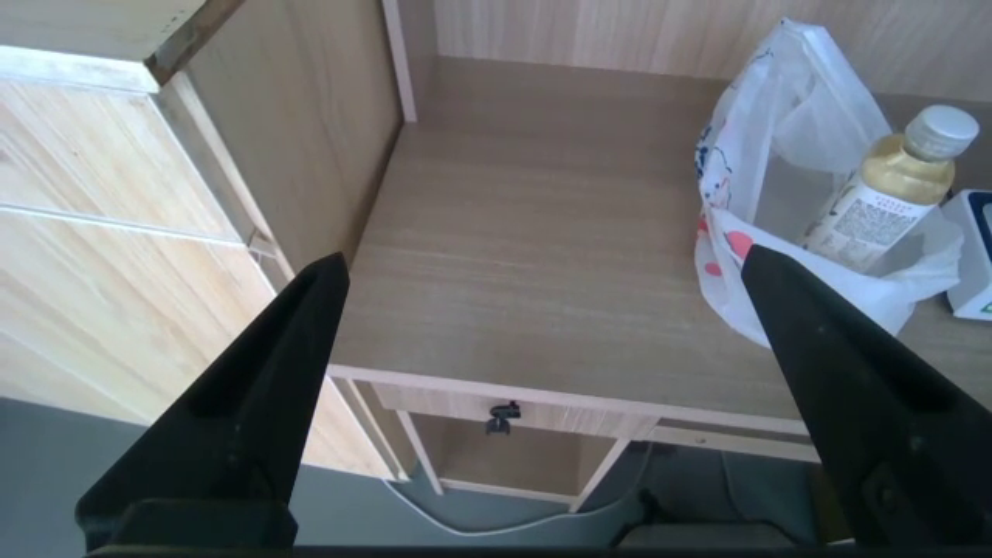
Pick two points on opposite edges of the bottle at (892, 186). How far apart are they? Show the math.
Physical size ≈ 5.9 cm
Edge pixels: (862, 162), (925, 212)
Size in the image = √((925 − 862)² + (212 − 162)²) = 80 px
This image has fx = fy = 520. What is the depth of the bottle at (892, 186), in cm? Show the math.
Depth = focal length × physical size ÷ size in the image = 520 × 5.9 ÷ 80 = 38.4 cm
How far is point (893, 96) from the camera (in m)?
0.655
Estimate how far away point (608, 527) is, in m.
1.014
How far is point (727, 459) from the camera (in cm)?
108.8
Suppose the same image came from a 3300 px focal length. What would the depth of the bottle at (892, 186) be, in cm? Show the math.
Depth = focal length × physical size ÷ size in the image = 3300 × 5.9 ÷ 80 = 243.4 cm
